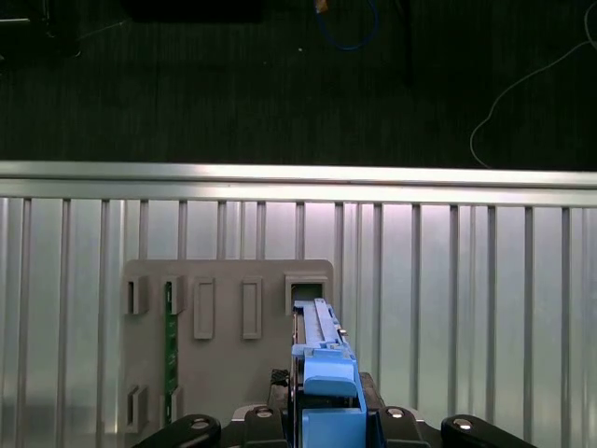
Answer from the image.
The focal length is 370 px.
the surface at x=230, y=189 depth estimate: 0.372 m
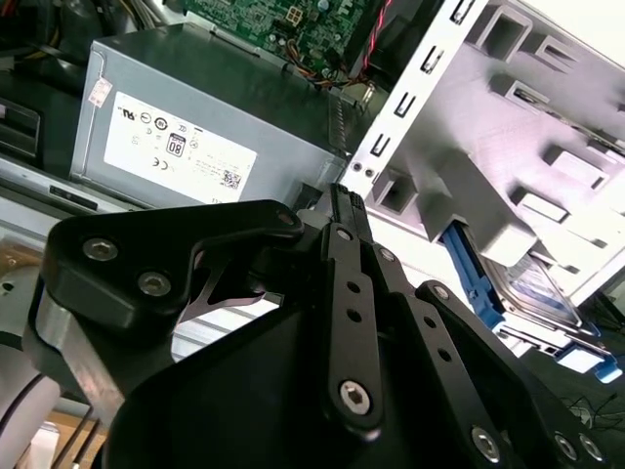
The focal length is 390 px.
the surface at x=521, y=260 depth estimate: 0.353 m
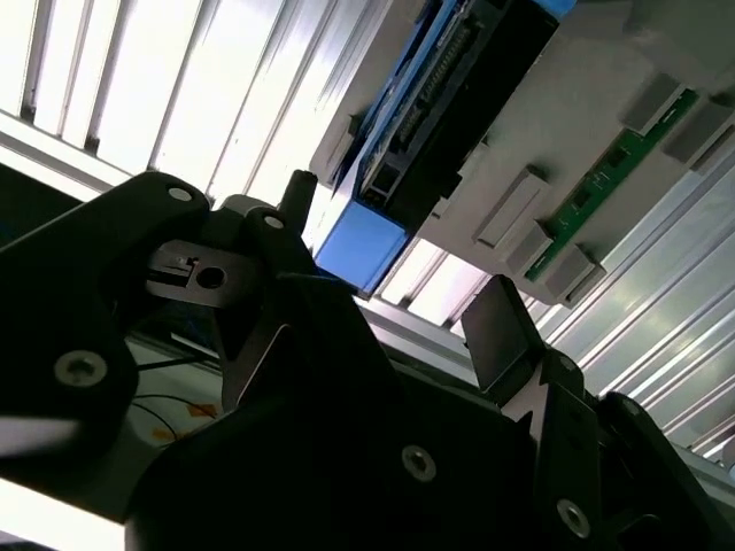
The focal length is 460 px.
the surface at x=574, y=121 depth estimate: 0.266 m
